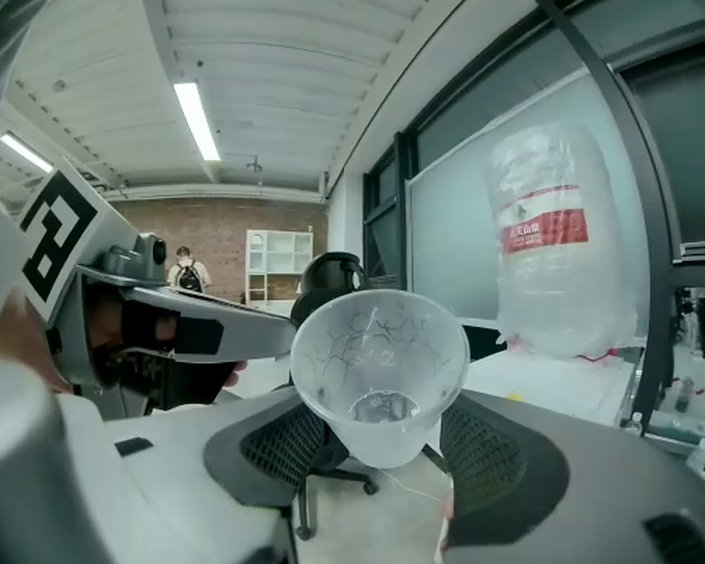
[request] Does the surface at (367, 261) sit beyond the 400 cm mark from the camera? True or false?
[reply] false
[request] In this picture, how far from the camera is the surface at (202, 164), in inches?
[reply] 99.3 in
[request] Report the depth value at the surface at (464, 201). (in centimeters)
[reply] 125.5 cm
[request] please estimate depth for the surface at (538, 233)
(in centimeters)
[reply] 27.4 cm
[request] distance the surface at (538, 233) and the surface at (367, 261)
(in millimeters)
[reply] 2550 mm
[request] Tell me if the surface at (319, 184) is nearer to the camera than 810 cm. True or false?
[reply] true
